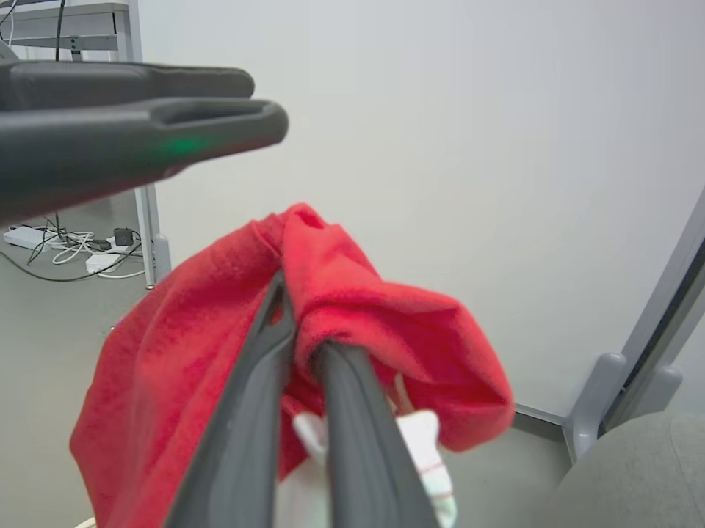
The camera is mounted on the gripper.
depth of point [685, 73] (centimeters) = 47.3
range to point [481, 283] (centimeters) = 65.8
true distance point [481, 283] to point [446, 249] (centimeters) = 8.4
